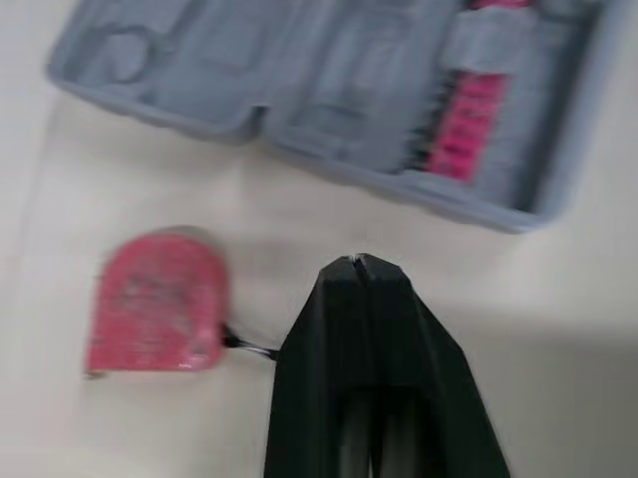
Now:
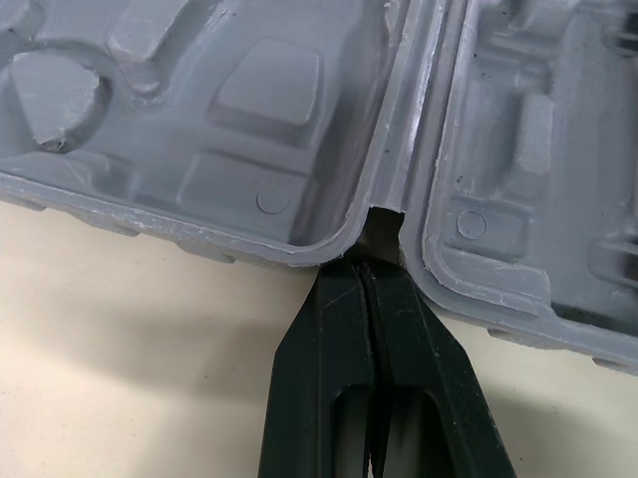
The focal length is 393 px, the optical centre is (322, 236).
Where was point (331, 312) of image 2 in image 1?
on the gripper
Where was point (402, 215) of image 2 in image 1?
moved
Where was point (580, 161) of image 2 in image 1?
out of view
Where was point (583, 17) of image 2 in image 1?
out of view
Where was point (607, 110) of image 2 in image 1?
out of view
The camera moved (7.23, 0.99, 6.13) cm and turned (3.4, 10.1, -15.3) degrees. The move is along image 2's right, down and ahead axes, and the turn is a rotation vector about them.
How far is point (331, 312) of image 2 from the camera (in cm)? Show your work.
Same point in image 1: it moves with the camera, so can't triangulate
Depth ≈ 6.6 cm
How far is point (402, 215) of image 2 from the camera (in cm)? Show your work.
Same point in image 1: it moved, so can't triangulate
Depth ≈ 8.5 cm
